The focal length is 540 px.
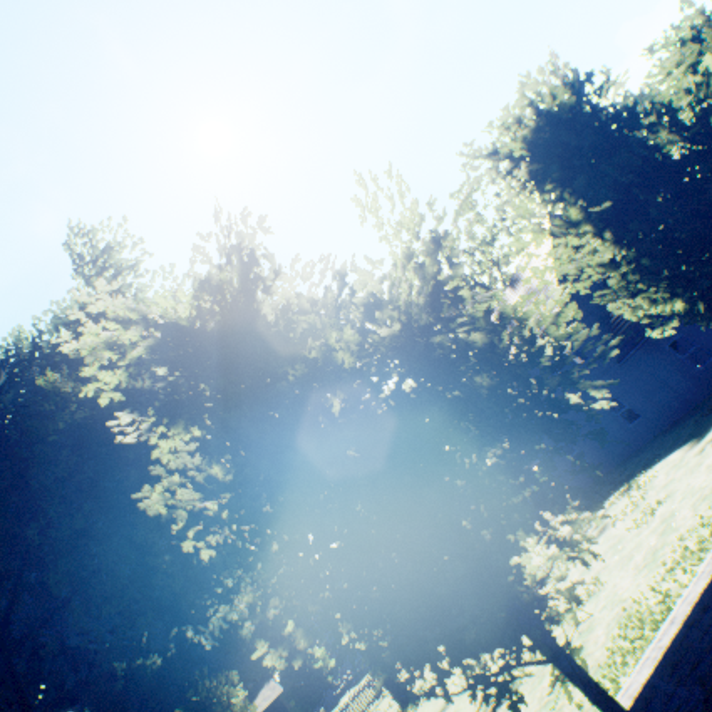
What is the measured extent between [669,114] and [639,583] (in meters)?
9.36

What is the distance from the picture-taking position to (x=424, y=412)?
183 inches

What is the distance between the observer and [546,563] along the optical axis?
232 inches

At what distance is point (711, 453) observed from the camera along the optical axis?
628 inches

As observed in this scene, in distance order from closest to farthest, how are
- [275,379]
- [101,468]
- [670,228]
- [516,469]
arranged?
[516,469]
[275,379]
[670,228]
[101,468]

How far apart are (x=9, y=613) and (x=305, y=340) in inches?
705

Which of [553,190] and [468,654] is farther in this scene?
[553,190]

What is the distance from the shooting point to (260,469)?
4.65 m

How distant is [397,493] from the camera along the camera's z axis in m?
4.48

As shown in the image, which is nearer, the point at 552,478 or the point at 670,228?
the point at 552,478

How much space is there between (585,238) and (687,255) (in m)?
1.49

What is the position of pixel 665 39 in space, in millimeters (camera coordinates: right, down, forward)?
(7166, -7378, 13299)

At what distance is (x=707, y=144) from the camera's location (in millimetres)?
8732

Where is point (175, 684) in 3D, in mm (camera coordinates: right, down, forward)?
(-19687, 35495, 55723)

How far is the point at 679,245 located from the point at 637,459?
19.7m

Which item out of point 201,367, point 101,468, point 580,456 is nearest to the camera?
point 580,456

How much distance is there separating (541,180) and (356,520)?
687cm

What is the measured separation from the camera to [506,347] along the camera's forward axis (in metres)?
5.51

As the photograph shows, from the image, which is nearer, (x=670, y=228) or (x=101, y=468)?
(x=670, y=228)

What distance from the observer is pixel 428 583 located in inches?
174

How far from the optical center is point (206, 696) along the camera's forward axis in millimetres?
30793

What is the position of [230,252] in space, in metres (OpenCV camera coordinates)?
(-1.50, -1.21, 6.23)

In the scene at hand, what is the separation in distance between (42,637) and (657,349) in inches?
1175
